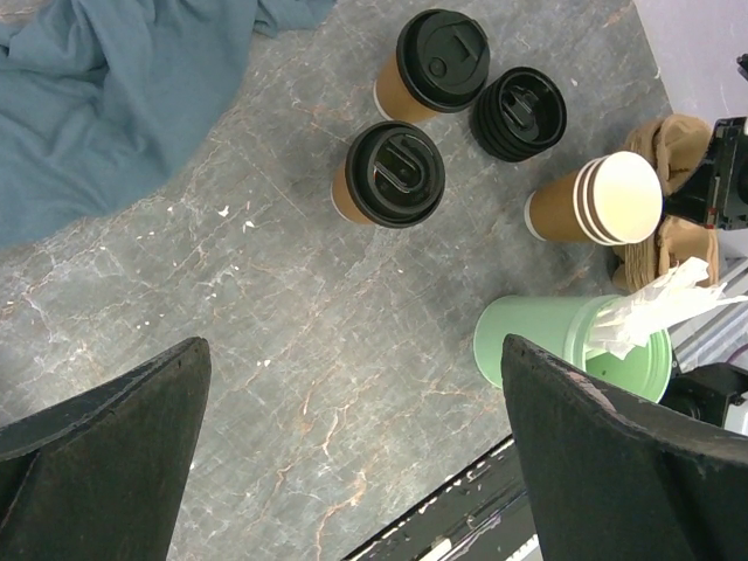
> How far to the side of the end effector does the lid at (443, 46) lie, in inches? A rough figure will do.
3 right
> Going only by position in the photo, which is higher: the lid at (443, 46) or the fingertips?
the lid at (443, 46)
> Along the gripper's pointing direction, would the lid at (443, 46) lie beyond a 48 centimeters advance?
no
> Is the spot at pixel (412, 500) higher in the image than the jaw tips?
no
